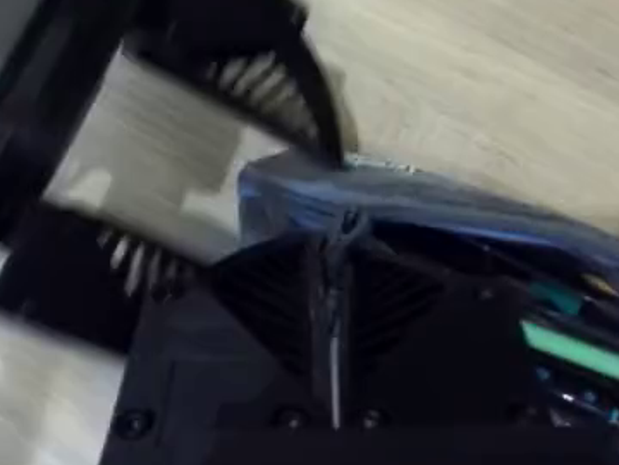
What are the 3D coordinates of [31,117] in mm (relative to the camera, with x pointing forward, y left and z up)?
(179, 79, 33)

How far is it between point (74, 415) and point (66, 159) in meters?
0.134

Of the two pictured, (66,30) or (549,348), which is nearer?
(66,30)

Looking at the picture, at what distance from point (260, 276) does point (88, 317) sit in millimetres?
74

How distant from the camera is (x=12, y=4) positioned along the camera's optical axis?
168 mm

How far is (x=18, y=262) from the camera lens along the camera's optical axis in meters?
0.190

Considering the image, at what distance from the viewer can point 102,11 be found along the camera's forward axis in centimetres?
18.4

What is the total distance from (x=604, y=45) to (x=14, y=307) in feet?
0.946

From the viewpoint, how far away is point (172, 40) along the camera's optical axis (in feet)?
0.712

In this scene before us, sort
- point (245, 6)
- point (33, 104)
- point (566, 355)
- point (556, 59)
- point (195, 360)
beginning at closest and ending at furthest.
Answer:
point (195, 360)
point (33, 104)
point (245, 6)
point (566, 355)
point (556, 59)

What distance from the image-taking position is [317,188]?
9.02 inches

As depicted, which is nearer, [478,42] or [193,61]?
[193,61]

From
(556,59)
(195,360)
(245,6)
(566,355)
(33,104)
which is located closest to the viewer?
(195,360)

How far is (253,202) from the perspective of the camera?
253mm

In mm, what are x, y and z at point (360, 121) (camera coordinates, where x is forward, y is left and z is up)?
(321, -26, 57)

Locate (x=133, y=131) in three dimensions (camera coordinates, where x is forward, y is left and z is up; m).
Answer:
(0.334, 0.094, 0.054)

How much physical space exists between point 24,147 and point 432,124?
7.88 inches

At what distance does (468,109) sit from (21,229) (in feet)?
0.713

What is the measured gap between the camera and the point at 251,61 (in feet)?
0.755

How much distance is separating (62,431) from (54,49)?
0.733ft

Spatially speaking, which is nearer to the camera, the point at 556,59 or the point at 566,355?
the point at 566,355

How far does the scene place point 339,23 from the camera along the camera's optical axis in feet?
1.063

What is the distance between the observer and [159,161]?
33.2cm
